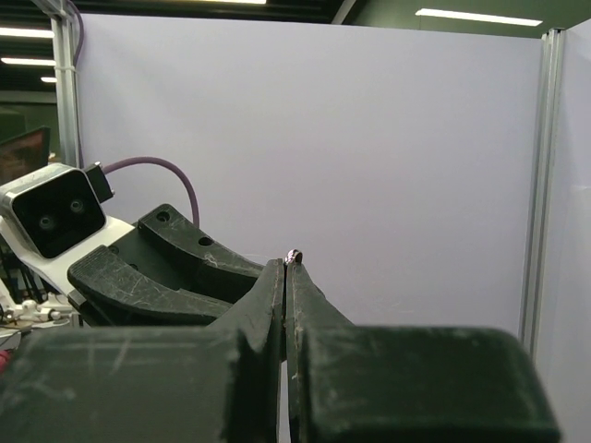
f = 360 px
### Is the spot at (163, 261) out past 0.47 m from the camera? Answer in JSON.
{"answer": false}

### Which of the spot at (500, 354) and the spot at (252, 69) is at the front, depth-wise? Answer in JSON.
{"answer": "spot at (500, 354)"}

### What's the depth to the spot at (311, 149)? Give it in m. No need to be exact. Answer in JSON.
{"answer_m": 0.75}

### So how far away from us is the spot at (528, 313) in this picture? Give it in m. No need to be exact. Answer in JSON.
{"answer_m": 0.86}

### Estimate the camera's range to the spot at (316, 184). Give it in m. No need to be exact. Answer in JSON.
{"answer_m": 0.77}

